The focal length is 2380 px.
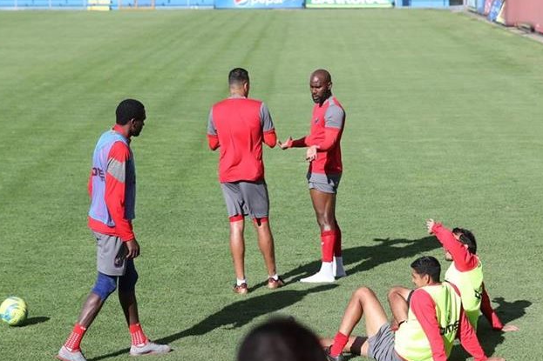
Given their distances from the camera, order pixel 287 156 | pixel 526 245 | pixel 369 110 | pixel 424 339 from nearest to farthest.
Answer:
pixel 424 339 → pixel 526 245 → pixel 287 156 → pixel 369 110

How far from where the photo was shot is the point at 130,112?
17.9 metres

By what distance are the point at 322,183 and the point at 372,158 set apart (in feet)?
51.9

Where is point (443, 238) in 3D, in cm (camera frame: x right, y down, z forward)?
(136, 46, 1884)

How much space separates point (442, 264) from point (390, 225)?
158 inches

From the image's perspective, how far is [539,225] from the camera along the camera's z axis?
2886 centimetres

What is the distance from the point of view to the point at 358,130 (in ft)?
151

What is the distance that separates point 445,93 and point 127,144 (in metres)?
40.2

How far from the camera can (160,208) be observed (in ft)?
103

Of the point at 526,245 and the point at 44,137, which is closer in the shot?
the point at 526,245

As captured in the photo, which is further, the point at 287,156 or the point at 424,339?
the point at 287,156

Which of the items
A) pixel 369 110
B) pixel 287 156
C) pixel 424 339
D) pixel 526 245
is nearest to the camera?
pixel 424 339

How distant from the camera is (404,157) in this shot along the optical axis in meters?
40.0

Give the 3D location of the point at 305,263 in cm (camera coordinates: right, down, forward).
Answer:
(37, 89, 2564)

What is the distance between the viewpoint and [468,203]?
31577mm

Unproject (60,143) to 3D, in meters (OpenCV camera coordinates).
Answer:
(-3.75, -0.65, 42.35)

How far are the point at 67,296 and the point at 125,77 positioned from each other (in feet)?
138

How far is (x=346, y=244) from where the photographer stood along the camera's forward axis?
27.5 meters

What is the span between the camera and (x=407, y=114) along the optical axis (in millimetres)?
50835

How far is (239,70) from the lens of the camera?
73.9 ft

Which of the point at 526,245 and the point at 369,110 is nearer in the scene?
the point at 526,245

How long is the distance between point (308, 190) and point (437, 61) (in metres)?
40.2

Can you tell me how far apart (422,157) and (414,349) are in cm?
2209
